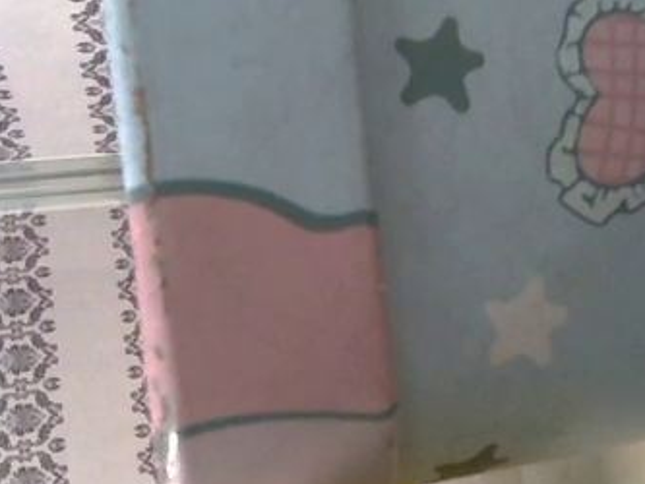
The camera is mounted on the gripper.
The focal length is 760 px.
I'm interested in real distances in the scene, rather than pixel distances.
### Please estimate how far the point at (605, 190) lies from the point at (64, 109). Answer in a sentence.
In the real scene, the point at (605, 190) and the point at (64, 109) are separated by 757 millimeters, point to point.

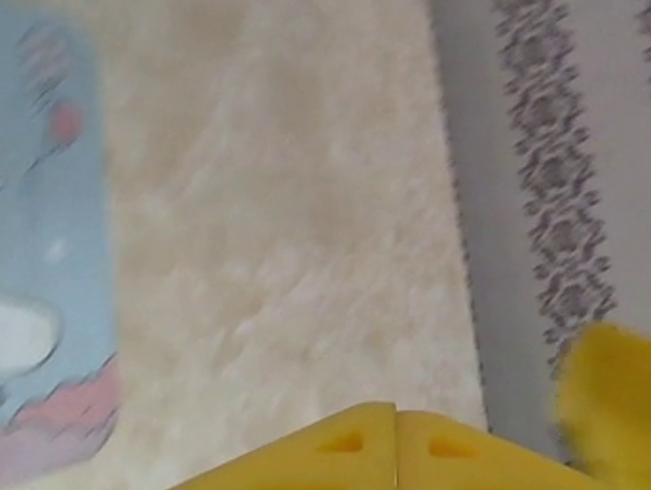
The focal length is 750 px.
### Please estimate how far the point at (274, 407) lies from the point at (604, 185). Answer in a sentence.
In the real scene, the point at (274, 407) and the point at (604, 185) are separated by 399 millimeters, point to point.

